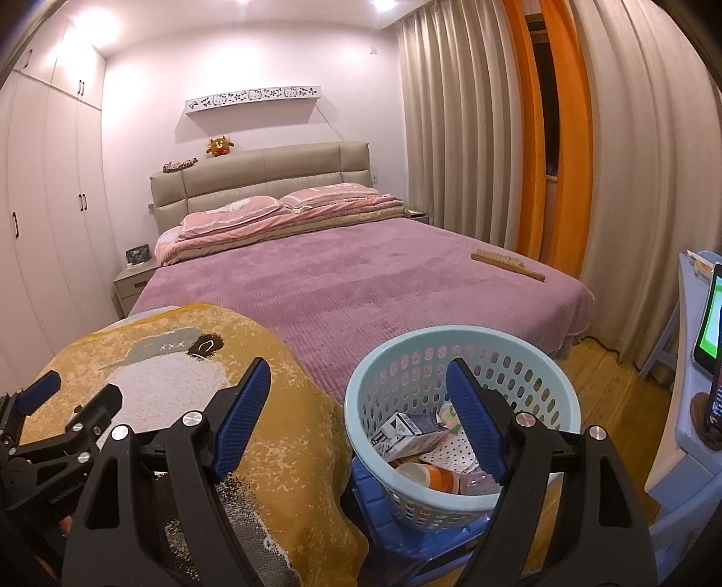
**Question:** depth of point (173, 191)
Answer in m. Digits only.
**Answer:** 1.667

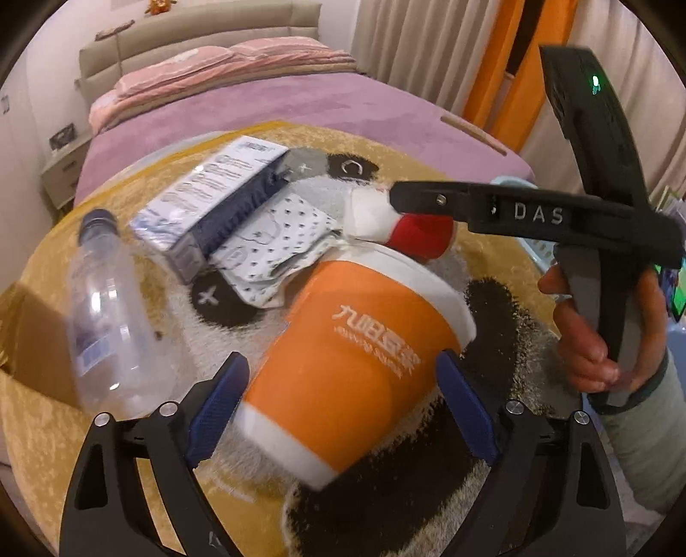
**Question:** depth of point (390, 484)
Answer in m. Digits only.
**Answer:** 0.111

